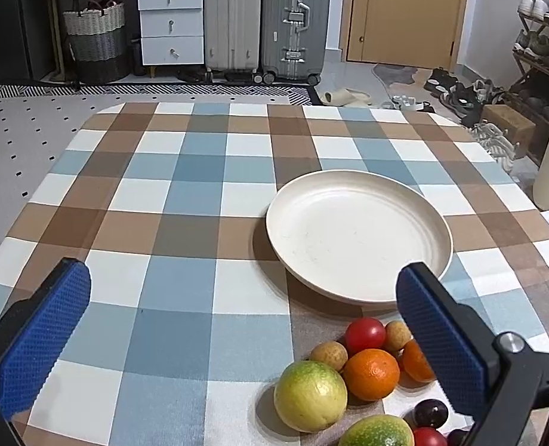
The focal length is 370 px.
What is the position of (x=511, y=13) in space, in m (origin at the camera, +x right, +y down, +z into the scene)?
(1.547, -1.210, 1.677)

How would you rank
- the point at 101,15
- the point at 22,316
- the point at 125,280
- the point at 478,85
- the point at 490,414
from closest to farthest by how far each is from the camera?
the point at 490,414 → the point at 22,316 → the point at 125,280 → the point at 101,15 → the point at 478,85

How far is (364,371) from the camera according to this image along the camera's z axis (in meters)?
0.242

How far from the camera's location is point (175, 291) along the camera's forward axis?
322 mm

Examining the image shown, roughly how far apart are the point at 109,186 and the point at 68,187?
5.6 centimetres

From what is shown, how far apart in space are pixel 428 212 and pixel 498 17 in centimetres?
231.8

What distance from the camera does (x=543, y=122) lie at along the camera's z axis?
130.1cm

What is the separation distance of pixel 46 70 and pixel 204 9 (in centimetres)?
110.7

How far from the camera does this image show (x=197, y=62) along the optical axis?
5.939 feet

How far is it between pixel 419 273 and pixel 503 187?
49.9 cm

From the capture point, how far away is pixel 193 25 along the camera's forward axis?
5.464 ft

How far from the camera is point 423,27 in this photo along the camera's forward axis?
218.1cm

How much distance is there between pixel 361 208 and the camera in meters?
0.425

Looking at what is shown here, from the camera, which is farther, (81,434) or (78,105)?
(78,105)

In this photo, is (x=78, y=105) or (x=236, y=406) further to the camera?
(x=78, y=105)

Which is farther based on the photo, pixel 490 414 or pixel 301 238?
pixel 301 238

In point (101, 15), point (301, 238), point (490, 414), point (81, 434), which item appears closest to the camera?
point (490, 414)

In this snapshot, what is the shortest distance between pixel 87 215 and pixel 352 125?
1.450 feet

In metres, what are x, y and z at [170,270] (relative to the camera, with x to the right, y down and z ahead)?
(-0.098, 0.047, 0.339)

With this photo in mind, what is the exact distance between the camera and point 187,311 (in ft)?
1.008

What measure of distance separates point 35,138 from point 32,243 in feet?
4.263

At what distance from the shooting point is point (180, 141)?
519 mm

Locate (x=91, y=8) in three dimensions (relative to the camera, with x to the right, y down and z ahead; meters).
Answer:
(-1.023, -1.165, 1.598)
